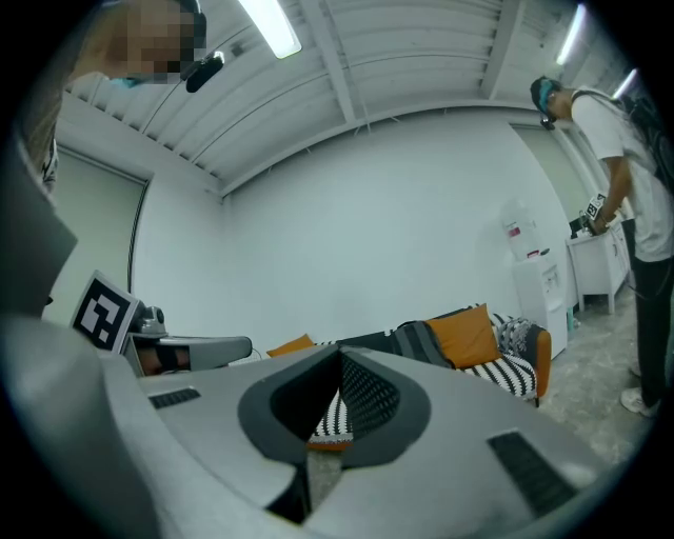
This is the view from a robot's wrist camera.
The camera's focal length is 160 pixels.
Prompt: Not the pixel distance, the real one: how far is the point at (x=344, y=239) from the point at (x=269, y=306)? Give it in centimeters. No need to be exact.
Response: 81 cm.

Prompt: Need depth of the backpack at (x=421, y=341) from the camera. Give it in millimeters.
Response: 637 mm.

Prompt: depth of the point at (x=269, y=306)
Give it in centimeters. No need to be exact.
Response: 122 cm.

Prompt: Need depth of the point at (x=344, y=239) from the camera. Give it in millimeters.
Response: 1112 mm.

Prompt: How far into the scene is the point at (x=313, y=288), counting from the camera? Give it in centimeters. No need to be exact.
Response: 114 cm.

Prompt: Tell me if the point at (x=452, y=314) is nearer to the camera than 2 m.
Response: Yes.

